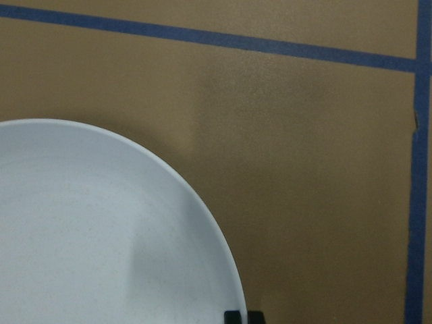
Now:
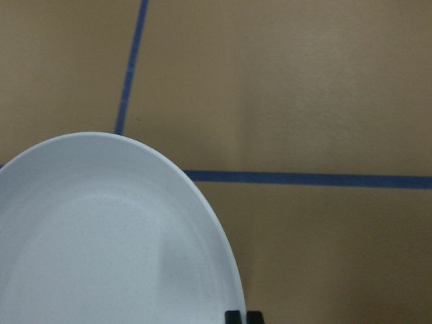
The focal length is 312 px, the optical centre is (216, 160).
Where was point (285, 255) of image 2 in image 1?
[37, 95]
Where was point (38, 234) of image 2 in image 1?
out of view
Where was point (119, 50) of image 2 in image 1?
out of view
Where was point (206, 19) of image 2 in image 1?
out of view
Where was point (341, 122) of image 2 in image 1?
out of view
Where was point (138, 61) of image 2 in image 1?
out of view
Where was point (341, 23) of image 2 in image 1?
out of view
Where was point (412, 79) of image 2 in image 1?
out of view
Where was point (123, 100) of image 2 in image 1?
out of view
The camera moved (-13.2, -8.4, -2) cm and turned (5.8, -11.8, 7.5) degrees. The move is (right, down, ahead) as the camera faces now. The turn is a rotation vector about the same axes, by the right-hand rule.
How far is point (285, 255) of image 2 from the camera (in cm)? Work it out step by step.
Match in image 1: (37, 95)
Lens distortion: small
Without the rotation = (37, 95) rotated by (-5.8, 11.8, -7.5) degrees = (112, 149)
Parallax in x = 112 - 285 = -173 px
Pixels from centre = 112 - 216 = -104 px
Depth = (focal length × move right - pixels from centre × move ahead) / parallax = (312 × (-13.2) - (-104) × (-2)) / (-173) = (-4118.4 - 208) / (-173) = -4326.4 / (-173) = 25.0 cm
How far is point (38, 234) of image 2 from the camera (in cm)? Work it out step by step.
Match in image 1: out of view, so can't triangulate
Estimated depth ≈ 22.5 cm
